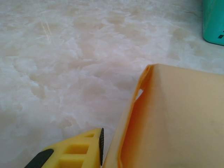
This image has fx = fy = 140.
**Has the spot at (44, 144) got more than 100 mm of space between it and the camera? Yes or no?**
yes

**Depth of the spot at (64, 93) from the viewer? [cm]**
18.6 cm

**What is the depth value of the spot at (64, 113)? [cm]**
16.8 cm

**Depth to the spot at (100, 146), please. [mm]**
85 mm

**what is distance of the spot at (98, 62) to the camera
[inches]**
8.7 in

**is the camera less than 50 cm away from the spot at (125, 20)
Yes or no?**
yes

